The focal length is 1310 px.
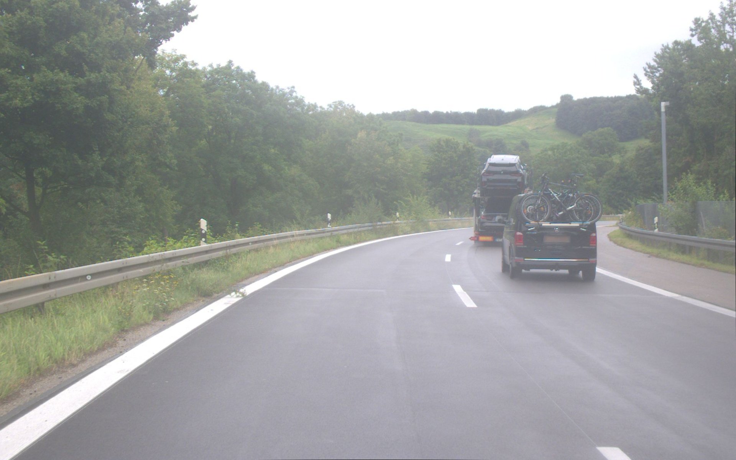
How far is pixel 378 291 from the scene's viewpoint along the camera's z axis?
2443 cm

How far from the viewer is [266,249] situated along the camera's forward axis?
3382 cm

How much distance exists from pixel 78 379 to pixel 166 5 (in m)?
37.4

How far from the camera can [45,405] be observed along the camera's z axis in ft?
32.6

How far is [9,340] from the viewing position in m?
11.6

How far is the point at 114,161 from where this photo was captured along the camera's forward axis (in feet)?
101

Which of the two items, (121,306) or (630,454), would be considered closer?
(630,454)

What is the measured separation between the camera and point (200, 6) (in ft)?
155

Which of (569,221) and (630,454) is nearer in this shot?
(630,454)

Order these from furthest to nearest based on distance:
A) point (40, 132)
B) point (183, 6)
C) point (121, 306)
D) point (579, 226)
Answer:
point (183, 6), point (40, 132), point (579, 226), point (121, 306)

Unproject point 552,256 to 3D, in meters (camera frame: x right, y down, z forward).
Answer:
(3.89, 0.65, 27.40)

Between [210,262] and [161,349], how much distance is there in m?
10.8

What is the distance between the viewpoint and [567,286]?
27381mm

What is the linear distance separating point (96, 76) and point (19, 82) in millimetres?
2357

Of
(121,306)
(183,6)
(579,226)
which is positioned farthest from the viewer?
(183,6)

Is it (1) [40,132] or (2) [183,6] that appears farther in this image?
(2) [183,6]

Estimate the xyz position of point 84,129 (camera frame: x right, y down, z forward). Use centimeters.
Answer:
(-644, -218, 3013)

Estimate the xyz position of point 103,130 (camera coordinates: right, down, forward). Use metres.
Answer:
(-6.24, -2.25, 31.28)

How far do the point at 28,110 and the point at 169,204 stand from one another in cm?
3676

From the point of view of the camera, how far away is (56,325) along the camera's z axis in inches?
547

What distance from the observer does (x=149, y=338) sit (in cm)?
1521

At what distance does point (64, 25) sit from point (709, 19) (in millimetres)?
46813

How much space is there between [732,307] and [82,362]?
13390 mm
